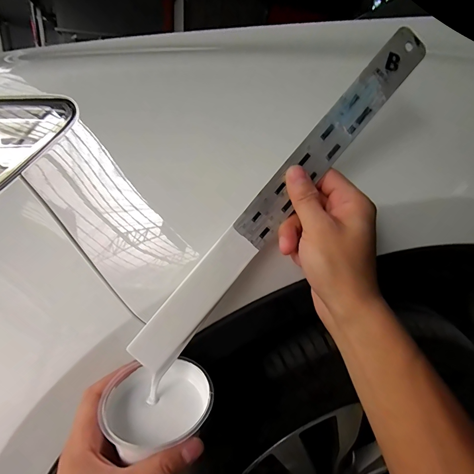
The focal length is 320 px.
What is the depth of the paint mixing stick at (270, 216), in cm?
25.7
